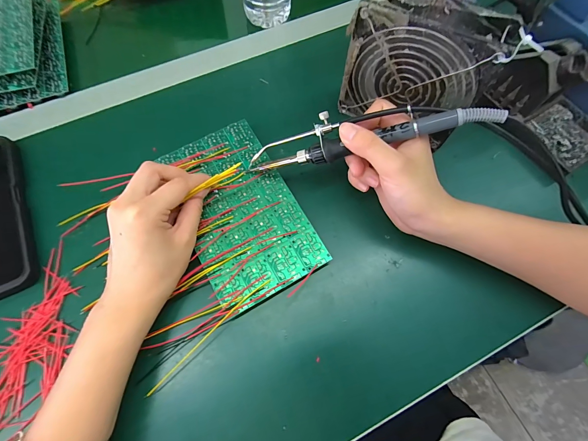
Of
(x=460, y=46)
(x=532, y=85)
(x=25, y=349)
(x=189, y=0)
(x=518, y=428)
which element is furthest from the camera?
(x=518, y=428)

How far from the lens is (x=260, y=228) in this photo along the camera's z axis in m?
0.271

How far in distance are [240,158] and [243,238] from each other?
85 mm

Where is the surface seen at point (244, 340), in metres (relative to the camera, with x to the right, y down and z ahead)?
(-0.043, 0.102, 0.252)

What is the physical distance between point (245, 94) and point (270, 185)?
135mm

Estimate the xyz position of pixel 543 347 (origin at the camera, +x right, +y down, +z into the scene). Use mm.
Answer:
(761, 387, 900)

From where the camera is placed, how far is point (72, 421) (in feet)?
0.612

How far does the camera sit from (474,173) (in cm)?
33.1

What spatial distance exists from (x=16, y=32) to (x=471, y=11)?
0.472m

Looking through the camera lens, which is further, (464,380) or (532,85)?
(464,380)

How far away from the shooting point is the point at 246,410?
235 mm

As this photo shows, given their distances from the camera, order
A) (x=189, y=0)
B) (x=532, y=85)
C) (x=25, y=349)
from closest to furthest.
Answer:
(x=25, y=349) < (x=532, y=85) < (x=189, y=0)

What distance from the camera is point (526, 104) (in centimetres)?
30.2

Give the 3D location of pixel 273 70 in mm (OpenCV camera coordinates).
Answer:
(-25, -181, 351)

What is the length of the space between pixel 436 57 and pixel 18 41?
0.442 m

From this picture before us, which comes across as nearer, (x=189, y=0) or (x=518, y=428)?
(x=189, y=0)

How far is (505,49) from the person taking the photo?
0.206 meters

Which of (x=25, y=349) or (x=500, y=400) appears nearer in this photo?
(x=25, y=349)

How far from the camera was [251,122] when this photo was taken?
33.7cm

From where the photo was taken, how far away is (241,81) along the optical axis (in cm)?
35.0

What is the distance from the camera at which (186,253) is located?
245 mm

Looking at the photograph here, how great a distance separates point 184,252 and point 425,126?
22.2 cm

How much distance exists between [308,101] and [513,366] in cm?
107.8
